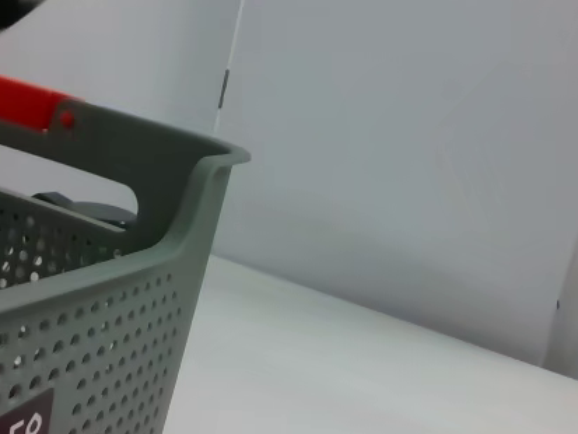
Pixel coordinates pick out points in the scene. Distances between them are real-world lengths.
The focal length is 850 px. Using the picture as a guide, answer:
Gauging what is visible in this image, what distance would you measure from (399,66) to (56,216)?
19.31 inches

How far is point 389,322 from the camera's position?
868 millimetres

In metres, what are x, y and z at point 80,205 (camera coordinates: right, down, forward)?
(-0.131, -0.008, 0.531)

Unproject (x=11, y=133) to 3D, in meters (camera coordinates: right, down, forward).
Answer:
(-0.157, -0.047, 0.475)

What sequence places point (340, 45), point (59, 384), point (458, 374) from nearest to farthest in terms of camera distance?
1. point (59, 384)
2. point (458, 374)
3. point (340, 45)

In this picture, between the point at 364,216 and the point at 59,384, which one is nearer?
the point at 59,384

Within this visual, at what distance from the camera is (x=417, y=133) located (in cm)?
87.9

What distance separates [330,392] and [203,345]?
4.33 inches

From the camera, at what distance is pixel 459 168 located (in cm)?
87.2

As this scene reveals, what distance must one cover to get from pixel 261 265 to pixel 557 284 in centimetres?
30.7

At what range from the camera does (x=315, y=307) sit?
862 millimetres

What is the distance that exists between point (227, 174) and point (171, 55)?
1.457ft

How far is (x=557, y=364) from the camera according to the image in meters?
0.890

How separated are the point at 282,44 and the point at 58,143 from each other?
47.3 cm

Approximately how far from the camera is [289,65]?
35.63 inches

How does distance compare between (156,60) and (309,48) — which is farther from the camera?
(309,48)

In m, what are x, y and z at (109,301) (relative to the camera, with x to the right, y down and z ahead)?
(-0.068, 0.032, 0.320)

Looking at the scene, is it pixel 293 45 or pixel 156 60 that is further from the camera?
pixel 293 45

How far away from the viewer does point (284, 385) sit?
64.8cm

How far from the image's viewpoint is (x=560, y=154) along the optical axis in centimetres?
84.5

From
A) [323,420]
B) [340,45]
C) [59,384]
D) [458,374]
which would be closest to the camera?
[59,384]

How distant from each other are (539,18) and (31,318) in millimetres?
682

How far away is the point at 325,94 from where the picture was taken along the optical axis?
899mm
